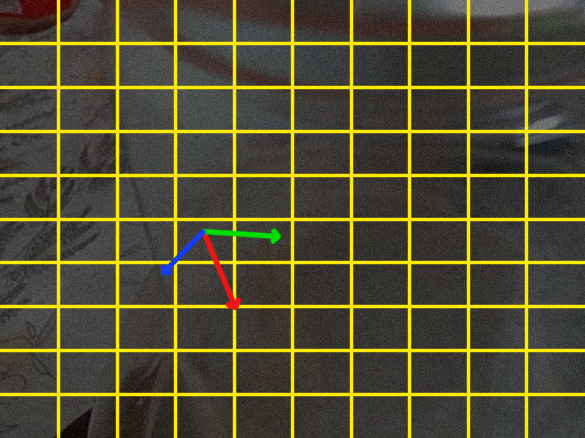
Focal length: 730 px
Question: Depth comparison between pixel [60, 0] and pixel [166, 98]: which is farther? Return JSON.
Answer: {"answer": "pixel [60, 0]"}

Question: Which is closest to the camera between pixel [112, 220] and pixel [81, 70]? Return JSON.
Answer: {"answer": "pixel [112, 220]"}

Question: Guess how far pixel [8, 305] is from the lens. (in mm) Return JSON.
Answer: {"answer_mm": 217}

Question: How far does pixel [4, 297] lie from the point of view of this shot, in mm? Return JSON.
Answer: {"answer_mm": 218}

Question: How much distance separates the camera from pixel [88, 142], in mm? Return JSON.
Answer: {"answer_mm": 270}

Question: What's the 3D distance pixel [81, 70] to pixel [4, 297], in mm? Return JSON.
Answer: {"answer_mm": 123}

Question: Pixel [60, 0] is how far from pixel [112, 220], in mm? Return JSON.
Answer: {"answer_mm": 144}

